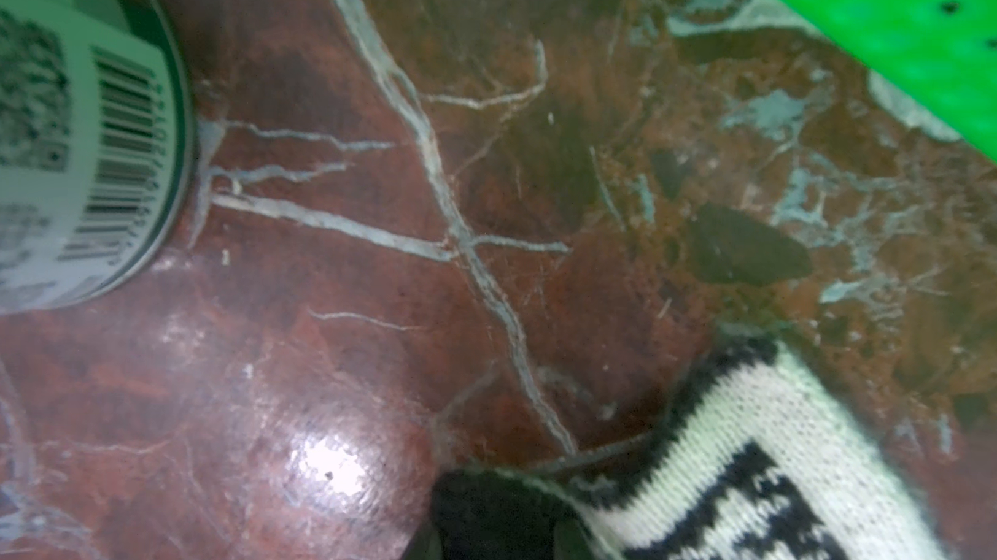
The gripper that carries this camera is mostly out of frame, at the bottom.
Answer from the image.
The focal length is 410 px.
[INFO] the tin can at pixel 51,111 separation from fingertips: 10.3 centimetres
